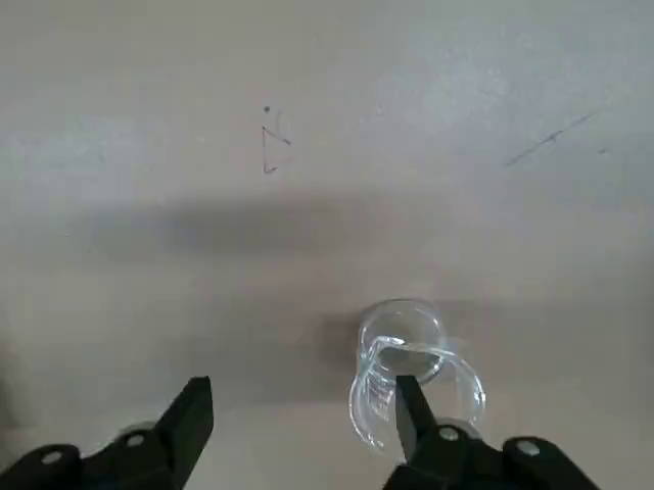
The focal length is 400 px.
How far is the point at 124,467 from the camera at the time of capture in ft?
0.295

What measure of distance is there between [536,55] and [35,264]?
0.271 metres

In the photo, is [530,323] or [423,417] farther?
[530,323]

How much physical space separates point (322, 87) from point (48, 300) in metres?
0.188

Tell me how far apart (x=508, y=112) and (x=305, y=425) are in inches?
7.49

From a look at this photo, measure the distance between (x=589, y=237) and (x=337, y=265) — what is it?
12.0cm

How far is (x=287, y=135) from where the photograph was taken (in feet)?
0.616

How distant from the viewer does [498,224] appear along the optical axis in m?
0.188

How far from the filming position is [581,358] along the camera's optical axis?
19.8 cm

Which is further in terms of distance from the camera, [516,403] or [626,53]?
[516,403]

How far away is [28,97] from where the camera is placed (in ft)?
0.639

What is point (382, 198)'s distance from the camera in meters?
0.190

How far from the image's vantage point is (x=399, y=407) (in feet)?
0.445

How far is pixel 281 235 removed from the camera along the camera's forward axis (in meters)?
0.198

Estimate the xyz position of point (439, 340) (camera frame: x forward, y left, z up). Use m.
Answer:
(0.202, -0.057, -0.048)

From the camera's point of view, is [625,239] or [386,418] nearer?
[625,239]

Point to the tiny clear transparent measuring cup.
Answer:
(402, 324)

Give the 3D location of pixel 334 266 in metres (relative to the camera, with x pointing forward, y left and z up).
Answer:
(0.199, -0.003, -0.010)
